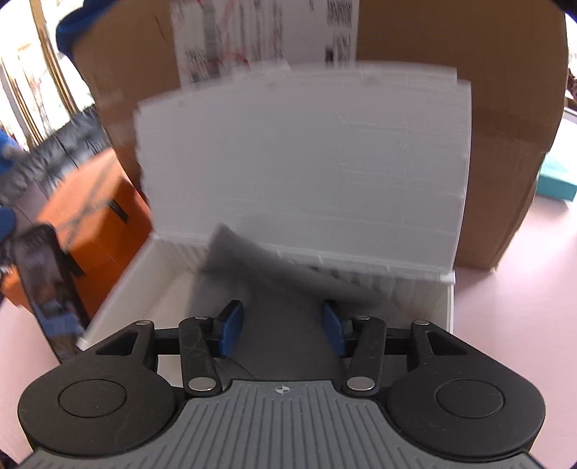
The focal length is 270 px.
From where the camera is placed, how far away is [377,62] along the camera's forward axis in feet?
0.430

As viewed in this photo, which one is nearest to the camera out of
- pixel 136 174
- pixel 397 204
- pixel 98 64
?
pixel 397 204

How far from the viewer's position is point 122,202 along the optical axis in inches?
10.84

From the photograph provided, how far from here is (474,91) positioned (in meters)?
0.115

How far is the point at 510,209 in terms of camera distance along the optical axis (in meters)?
0.161

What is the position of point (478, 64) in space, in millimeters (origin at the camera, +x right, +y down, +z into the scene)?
(119, -107, 102)

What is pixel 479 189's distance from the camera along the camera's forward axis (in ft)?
0.534

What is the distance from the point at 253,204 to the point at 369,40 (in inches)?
5.09

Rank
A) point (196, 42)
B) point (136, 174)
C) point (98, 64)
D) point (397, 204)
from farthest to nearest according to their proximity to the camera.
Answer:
point (136, 174) → point (98, 64) → point (196, 42) → point (397, 204)

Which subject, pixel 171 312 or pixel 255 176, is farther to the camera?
pixel 171 312

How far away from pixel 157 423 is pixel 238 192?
146mm

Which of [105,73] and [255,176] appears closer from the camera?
[255,176]

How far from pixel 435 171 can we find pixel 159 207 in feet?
0.652

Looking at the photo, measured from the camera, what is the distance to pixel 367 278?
0.158 m

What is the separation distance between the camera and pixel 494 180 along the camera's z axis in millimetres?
151

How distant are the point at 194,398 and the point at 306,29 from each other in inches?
7.48

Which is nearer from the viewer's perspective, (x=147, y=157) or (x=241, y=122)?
(x=241, y=122)

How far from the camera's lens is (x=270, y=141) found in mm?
147

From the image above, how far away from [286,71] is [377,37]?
0.205ft

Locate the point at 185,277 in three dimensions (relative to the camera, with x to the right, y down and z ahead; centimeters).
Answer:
(-9.0, 3.4, 24.4)

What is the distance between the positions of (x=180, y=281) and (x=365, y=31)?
252 millimetres

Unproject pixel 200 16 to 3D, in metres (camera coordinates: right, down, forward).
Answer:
(-0.059, -0.165, 0.139)

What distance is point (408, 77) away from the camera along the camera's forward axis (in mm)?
103
